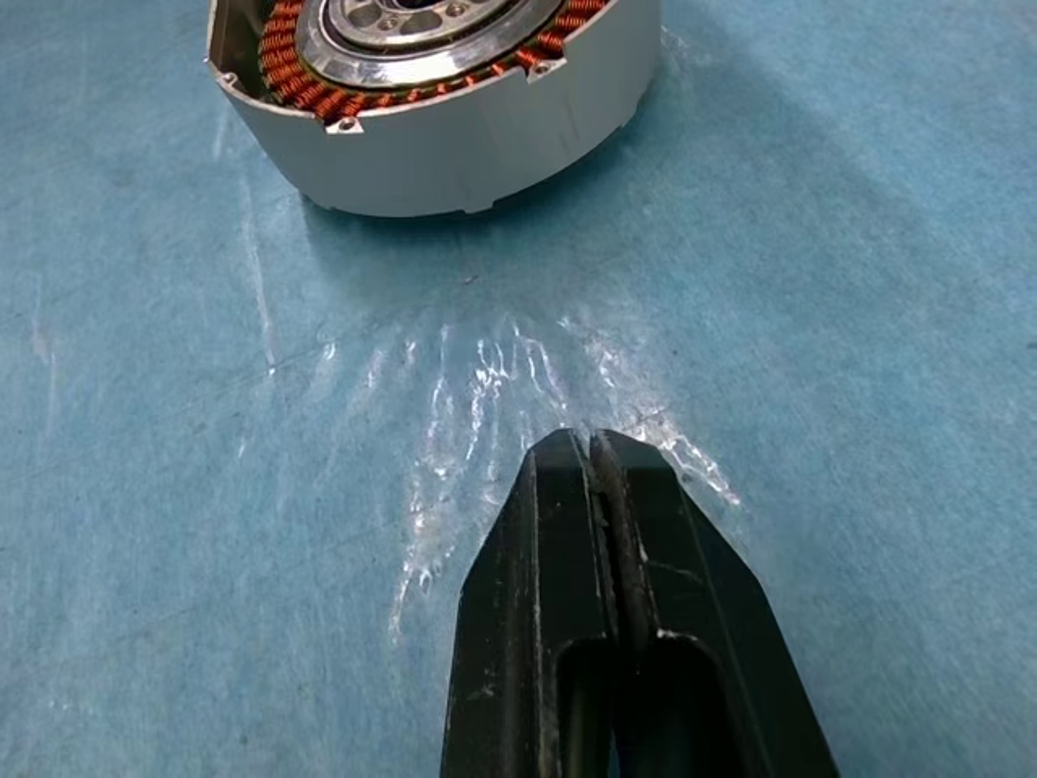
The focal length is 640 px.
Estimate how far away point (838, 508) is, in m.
0.093
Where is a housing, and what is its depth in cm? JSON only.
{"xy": [439, 114], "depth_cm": 10.5}
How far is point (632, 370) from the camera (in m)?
0.109
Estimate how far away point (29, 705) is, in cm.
10.3
